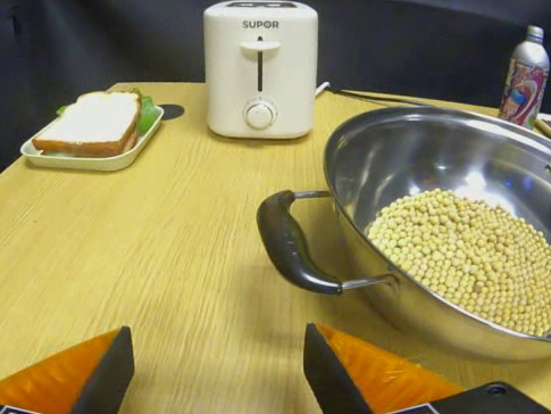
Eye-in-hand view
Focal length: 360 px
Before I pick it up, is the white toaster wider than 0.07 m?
Yes.
